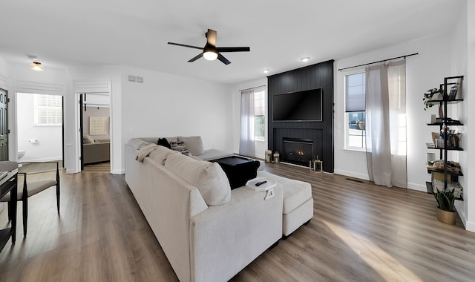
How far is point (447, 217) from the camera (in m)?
2.323
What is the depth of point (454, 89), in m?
2.438
